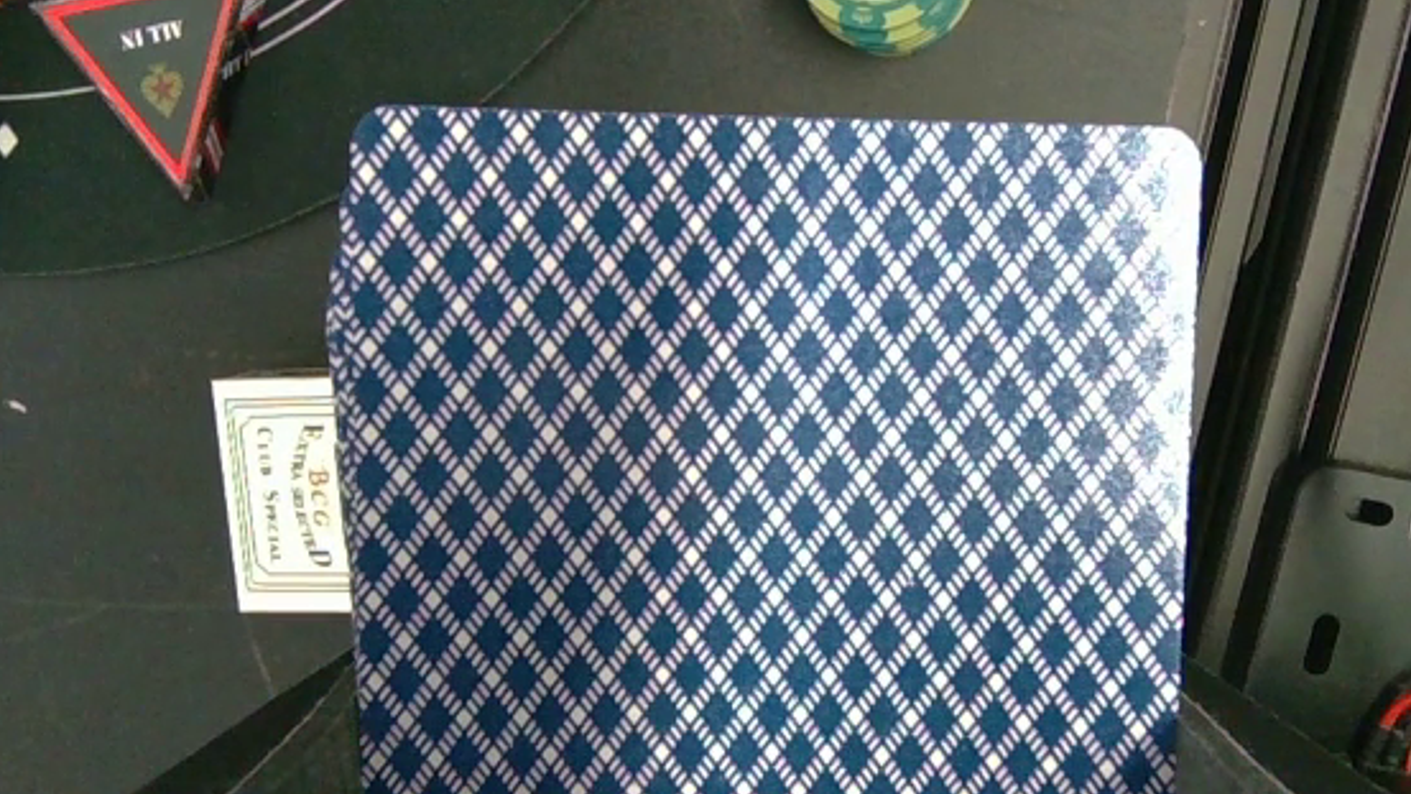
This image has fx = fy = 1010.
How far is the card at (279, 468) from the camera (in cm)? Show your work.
Actual span ≈ 6.4 cm
Edges: (271, 378), (292, 611)
Span in pixels = √((292 - 271)² + (611 - 378)²) = 234 px
Distance = focal length · actual span / span in pixels = 1010 · 6.4 / 234 = 27.6 cm
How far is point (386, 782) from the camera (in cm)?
7.7
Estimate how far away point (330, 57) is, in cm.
27.0
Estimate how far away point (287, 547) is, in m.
0.269
